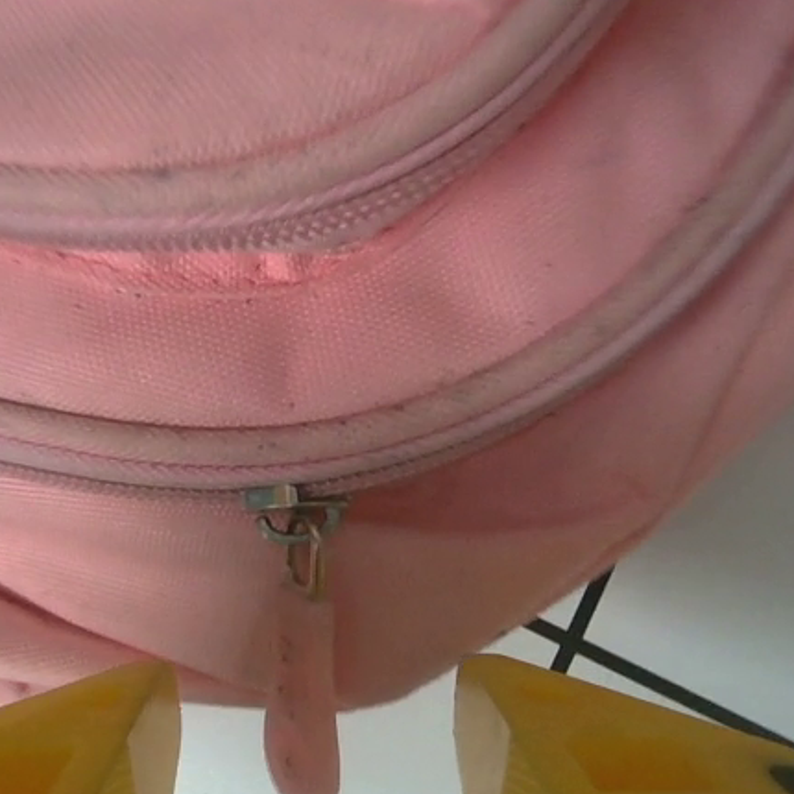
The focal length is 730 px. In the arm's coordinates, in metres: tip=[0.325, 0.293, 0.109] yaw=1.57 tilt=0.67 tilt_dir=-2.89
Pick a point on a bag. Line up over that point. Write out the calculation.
Bag: pixel (253, 331)
Spot straight below the gripper: (327, 685)
Error right in the image: about -0.006 m
Error up in the image: about 0.046 m
Image right, in the arm's axes = (cos(yaw), sin(yaw)) = (cos(1.57), sin(1.57)) = (0.001, 1.000)
Image up, in the arm's axes = (-sin(yaw), cos(yaw)) = (-1.000, 0.001)
Move = error right * image right + error up * image up = -0.006 * (0.001, 1.000) + 0.046 * (-1.000, 0.001) = (-0.046, -0.006) m
New position = tip + move = (0.325, 0.293) + (-0.046, -0.006) = (0.279, 0.287) m
Distance to move = sqrt((-0.046)^2 + (-0.006)^2) = 0.046 m
Lined up before the move (within 0.02 m)? 0.046 >= 0.02, so no
